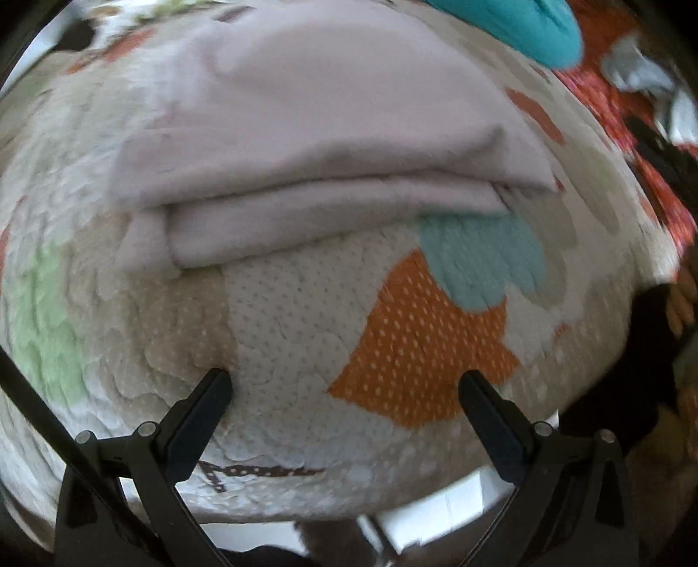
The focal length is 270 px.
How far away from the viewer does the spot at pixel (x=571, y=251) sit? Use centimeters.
13.3 centimeters.
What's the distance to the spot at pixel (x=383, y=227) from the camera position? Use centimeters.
11.3 centimeters.
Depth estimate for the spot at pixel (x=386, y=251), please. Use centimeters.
11.2 centimeters.
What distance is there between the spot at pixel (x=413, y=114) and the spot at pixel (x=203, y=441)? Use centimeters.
15.4 centimeters.
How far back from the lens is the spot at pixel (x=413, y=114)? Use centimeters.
9.7 centimeters.
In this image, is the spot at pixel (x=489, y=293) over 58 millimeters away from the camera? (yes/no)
Yes.
